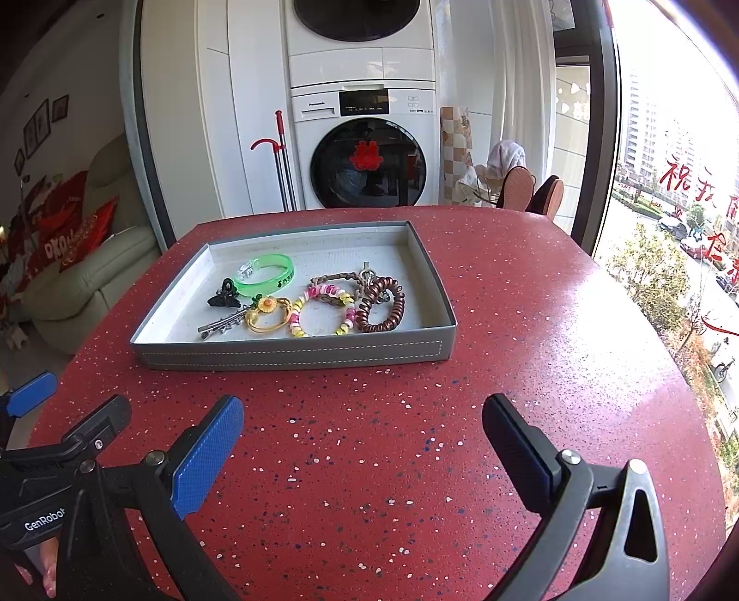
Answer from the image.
In the actual world, pixel [425, 111] is how far from the red table at [531, 324], in centimeters?
107.3

Using depth, how far is the silver hair clip at [222, 325] from the grey tray at [296, 356], in centimeters?
10.0

Is the grey tray at [296, 356] located more distant from the camera compared to the red table at [531, 324]? (yes/no)
No.

Estimate how far from the lens pixel [407, 358] is. Report lengths in centimeters.
21.3

How far does pixel [416, 161] sit from pixel [270, 298], in centimeters?
105.2

In this image, is the silver hair clip at [222, 325] over 40 centimetres away from the camera? (yes/no)
No.

Less than 72 centimetres from the camera: is that where pixel [143, 314] is? (yes/no)
Yes.

How far is pixel [407, 358] located from pixel [143, 314], in centimeters?
34.1

